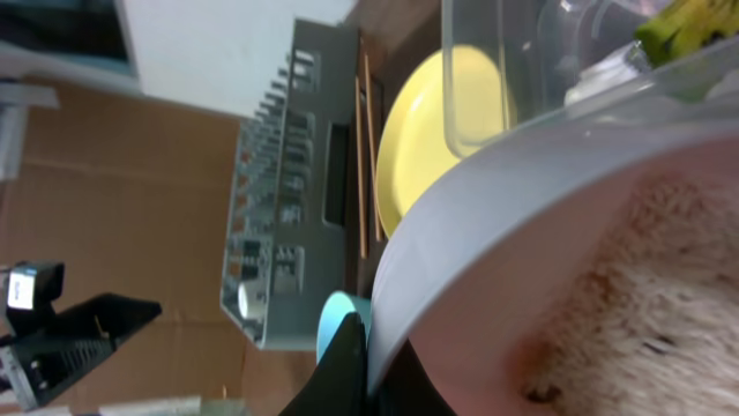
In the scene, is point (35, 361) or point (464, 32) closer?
point (464, 32)

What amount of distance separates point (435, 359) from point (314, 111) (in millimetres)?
463

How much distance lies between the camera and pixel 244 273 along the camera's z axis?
91.9cm

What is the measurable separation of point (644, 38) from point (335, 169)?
0.420 meters

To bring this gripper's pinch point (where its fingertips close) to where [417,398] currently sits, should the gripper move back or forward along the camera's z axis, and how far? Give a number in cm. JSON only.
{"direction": "back", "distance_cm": 3.5}

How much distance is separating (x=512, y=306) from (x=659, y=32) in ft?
0.405

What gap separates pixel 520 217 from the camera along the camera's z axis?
64 millimetres

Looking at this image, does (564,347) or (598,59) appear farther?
(598,59)

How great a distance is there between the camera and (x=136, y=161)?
1002 mm

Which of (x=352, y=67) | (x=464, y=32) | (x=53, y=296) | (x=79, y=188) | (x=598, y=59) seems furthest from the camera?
(x=79, y=188)

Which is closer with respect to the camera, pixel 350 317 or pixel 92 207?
pixel 350 317

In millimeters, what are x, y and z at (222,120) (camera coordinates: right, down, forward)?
(-430, -257, 1119)

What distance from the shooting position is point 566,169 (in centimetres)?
6.7

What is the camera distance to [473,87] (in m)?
0.187

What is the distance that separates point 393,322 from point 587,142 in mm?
52

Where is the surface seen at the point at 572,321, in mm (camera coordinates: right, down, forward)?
(72, 40, 130)

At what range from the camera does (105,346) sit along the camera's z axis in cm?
36.2

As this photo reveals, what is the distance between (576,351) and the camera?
12.9 centimetres

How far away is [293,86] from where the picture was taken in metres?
0.531

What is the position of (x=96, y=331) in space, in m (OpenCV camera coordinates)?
(-0.321, 0.148, 0.442)

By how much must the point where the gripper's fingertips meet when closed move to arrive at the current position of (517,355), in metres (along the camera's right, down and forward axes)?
(0.056, 0.020, 0.042)

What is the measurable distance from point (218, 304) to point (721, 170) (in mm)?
1129

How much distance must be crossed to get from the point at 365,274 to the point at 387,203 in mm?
101

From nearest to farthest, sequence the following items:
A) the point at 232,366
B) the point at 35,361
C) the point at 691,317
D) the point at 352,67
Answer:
the point at 691,317 < the point at 35,361 < the point at 352,67 < the point at 232,366

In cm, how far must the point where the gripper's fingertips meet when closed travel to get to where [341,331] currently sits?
1.3

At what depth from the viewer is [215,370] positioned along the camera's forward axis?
3.411 feet

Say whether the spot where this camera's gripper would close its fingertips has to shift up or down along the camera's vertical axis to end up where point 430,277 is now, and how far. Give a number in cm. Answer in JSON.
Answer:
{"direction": "up", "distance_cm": 2.1}
